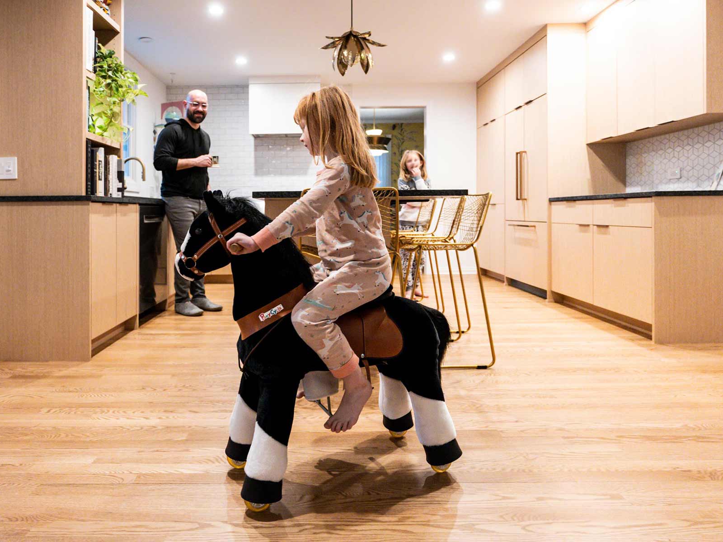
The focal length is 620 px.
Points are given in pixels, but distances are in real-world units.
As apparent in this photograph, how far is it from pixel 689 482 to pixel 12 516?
5.60 ft

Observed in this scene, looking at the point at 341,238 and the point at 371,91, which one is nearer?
the point at 341,238

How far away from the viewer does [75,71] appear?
3.21 metres

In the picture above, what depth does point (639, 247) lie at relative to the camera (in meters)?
3.69

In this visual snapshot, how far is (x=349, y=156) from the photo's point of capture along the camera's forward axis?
1.65 meters

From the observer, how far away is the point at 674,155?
4517mm

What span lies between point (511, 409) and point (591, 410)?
299 mm

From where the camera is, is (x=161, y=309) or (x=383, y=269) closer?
(x=383, y=269)

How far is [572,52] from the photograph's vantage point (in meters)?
5.45

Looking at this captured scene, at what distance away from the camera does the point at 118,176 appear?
3781mm

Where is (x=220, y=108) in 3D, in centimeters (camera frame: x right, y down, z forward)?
(-179, -207, 806)

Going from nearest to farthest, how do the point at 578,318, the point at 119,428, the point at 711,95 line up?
the point at 119,428, the point at 711,95, the point at 578,318

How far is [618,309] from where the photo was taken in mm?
4041

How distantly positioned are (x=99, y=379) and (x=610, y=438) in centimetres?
217

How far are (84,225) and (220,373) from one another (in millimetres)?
1012

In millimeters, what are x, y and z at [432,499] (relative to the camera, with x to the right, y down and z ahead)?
(181, 579, 1574)

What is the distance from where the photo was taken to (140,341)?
3.78m

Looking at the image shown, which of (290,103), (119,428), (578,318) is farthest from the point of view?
(290,103)

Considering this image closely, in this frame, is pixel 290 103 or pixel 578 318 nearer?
pixel 578 318

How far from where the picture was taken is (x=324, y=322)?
1.55 m

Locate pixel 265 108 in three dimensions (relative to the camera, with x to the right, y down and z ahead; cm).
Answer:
(-115, -196, 763)

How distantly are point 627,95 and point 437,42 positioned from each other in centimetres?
221

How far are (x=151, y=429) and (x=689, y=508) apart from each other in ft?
5.46
